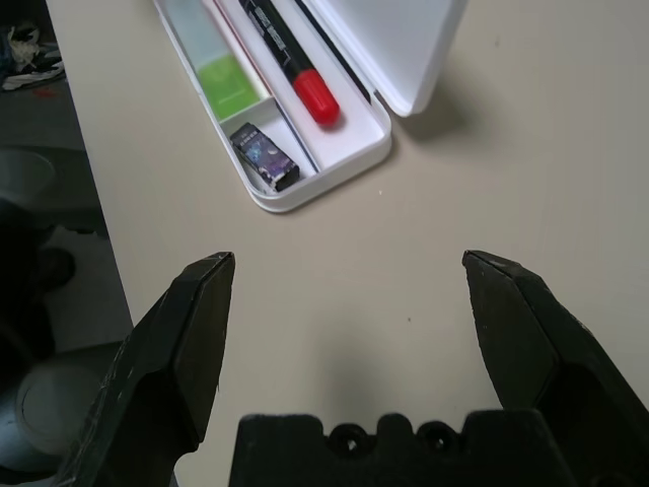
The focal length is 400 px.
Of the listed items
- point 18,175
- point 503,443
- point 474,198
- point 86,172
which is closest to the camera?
point 503,443

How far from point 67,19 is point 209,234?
0.214 m

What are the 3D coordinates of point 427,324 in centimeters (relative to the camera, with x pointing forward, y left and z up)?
(19.1, -5.2, -3.8)

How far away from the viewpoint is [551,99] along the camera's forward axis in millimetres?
223

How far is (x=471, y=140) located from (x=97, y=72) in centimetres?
24.9

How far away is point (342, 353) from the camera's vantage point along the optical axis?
0.625 ft

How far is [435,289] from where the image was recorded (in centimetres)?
19.6

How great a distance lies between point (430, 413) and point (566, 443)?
106mm

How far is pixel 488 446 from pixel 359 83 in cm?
21.7

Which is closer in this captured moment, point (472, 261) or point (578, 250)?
point (472, 261)

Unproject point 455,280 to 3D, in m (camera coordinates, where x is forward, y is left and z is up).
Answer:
(0.196, -0.068, -0.018)

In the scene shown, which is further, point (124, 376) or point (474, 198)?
point (474, 198)

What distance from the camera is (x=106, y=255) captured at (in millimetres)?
1037

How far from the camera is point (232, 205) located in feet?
0.739

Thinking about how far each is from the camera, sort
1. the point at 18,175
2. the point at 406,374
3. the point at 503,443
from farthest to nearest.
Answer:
the point at 18,175, the point at 406,374, the point at 503,443

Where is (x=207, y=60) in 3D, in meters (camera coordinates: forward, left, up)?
(0.258, 0.072, 0.119)

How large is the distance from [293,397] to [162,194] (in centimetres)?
13.6

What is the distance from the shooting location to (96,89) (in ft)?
0.875

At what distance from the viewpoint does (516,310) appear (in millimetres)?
93

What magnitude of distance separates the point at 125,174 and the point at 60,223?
247 mm

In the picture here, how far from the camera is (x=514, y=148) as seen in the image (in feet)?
0.707

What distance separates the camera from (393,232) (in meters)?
0.209
